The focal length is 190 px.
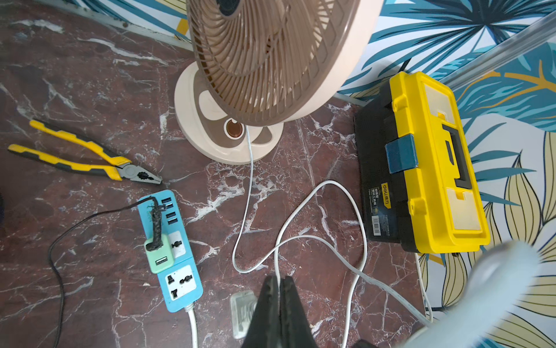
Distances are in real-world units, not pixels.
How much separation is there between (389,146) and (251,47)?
35.8 cm

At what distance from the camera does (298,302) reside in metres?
0.074

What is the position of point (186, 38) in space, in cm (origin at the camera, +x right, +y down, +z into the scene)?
(-19.4, -26.9, 41.7)

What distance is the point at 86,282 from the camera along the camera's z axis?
0.262 metres

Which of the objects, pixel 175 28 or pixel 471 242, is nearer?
pixel 471 242

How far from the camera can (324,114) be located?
524 mm

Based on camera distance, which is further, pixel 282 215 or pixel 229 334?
pixel 282 215

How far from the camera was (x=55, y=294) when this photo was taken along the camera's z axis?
0.248m

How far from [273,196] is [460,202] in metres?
0.359

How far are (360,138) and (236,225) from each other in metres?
0.391

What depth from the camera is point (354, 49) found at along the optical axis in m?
0.151

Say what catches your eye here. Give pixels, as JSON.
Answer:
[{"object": "pale green adapter", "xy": [159, 253]}]

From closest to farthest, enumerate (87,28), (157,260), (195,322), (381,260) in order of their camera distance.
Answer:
(157,260) < (195,322) < (87,28) < (381,260)

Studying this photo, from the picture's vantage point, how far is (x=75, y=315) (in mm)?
251

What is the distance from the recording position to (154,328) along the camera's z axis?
0.281 m

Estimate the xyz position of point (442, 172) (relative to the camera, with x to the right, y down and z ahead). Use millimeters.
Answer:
(310, -1, 365)

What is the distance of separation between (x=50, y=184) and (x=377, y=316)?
2.107 feet

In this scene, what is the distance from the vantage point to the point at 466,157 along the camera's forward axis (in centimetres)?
42.0
